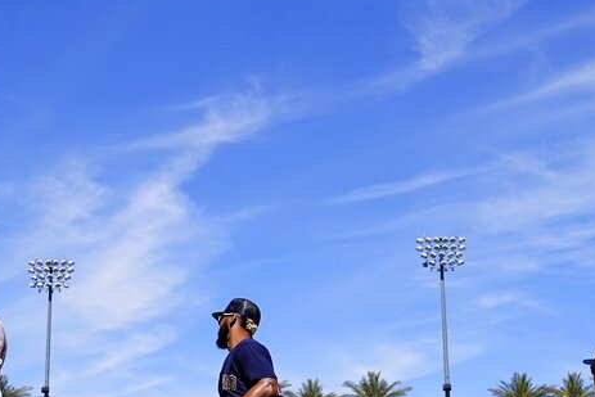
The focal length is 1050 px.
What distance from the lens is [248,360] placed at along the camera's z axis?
6.67 m

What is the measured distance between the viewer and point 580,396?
193 feet

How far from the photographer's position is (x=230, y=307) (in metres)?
7.25

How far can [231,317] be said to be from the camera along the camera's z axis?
7.20 meters

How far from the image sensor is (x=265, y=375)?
6.56m

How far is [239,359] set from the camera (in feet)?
22.0
